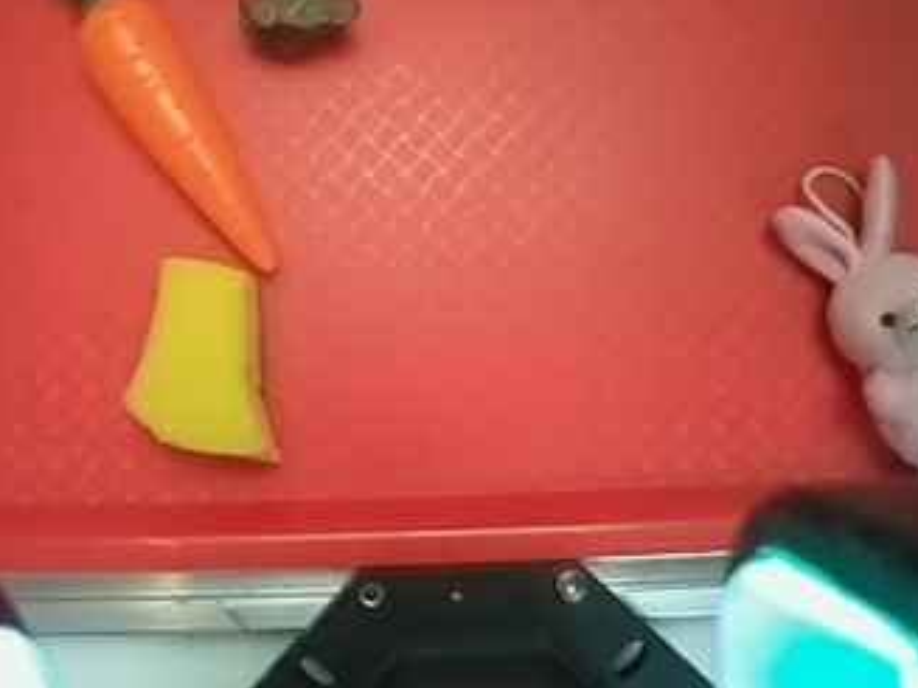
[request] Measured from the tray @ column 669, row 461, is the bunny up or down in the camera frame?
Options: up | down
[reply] up
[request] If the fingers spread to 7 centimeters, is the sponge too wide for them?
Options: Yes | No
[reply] No
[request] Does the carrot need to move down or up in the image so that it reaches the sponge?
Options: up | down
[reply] down
